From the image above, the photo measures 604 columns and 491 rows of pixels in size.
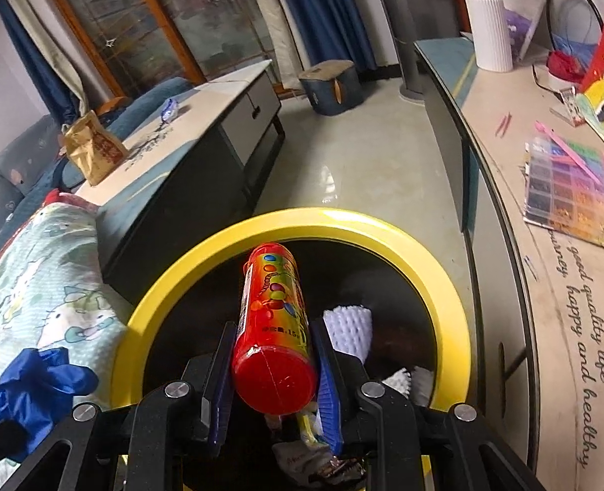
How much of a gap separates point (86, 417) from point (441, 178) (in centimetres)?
111.8

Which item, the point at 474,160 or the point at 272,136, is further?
the point at 272,136

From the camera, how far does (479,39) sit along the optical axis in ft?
1.68

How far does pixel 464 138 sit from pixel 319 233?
0.37 m

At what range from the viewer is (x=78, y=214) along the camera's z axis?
19.15 inches

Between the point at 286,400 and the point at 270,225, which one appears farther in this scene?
the point at 270,225

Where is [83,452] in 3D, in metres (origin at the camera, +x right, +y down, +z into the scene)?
(-0.046, 0.045, 0.043)

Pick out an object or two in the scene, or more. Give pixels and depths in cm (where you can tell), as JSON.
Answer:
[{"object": "long side table", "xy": [571, 292]}, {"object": "snack bag", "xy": [93, 151], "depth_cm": 87.6}, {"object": "low cabinet", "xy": [190, 136], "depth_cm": 85.1}, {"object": "red candy tube", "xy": [275, 312], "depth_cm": 10.4}]

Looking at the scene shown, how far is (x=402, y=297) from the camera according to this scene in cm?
23.9

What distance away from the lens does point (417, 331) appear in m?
0.22

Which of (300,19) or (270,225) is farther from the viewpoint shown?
(300,19)

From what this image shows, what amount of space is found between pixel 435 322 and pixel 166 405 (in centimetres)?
17.0

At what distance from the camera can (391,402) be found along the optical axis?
0.07 meters

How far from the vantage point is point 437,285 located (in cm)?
19.2

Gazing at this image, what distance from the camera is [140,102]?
5.423ft

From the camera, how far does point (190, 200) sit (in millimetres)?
809

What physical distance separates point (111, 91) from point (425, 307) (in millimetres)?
2984

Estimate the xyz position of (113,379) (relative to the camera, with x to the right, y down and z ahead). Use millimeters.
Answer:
(-145, 104, 191)
